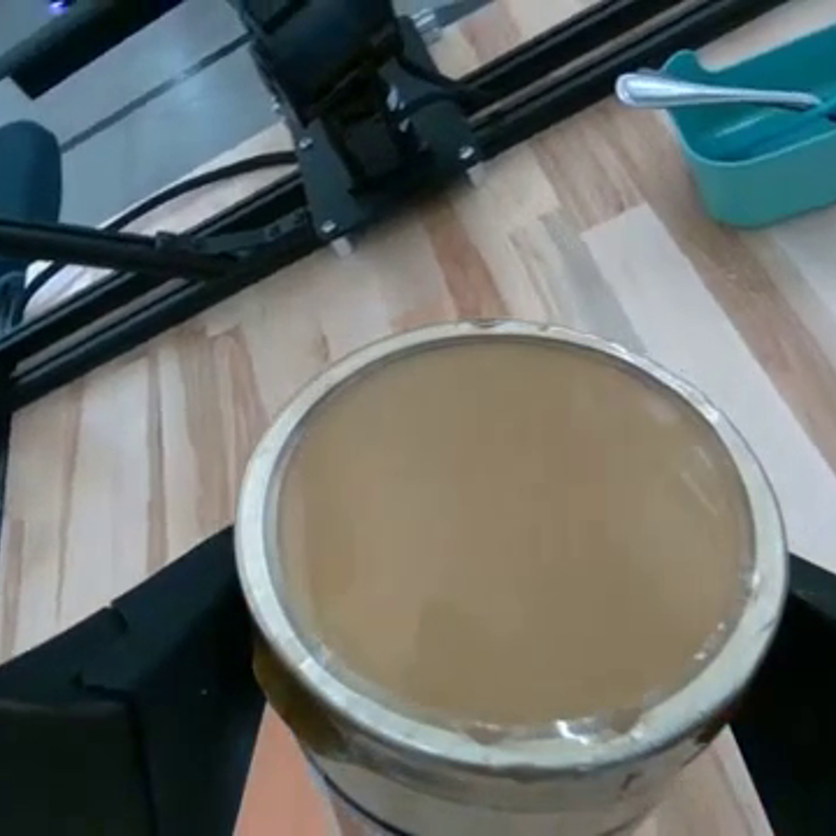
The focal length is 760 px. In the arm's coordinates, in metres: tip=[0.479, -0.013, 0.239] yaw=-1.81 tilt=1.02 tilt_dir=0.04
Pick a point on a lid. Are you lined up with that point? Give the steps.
Lid: at (514, 535)
Where the gripper would land if it went straight down: (495, 549)
Offset right in the picture ≈ 0.009 m
Offset up in the picture ≈ -0.009 m
Picture right, in the arm's axes = (cos(yaw), sin(yaw)) = (cos(-1.81), sin(-1.81)) = (-0.237, -0.972)
Picture up, in the arm's axes = (-sin(yaw), cos(yaw)) = (0.972, -0.237)
Move = offset right × picture right + offset up × picture up = 0.009 × (-0.237, -0.972) + (-0.009) × (0.972, -0.237) = (-0.011, -0.007) m
New position = tip + move = (0.479, -0.013) + (-0.011, -0.007) = (0.468, -0.020) m
Length of the move = √((-0.011)² + (-0.007)²) = 0.013 m
Lined up (within 0.02 m)? 0.013 < 0.02, so yes
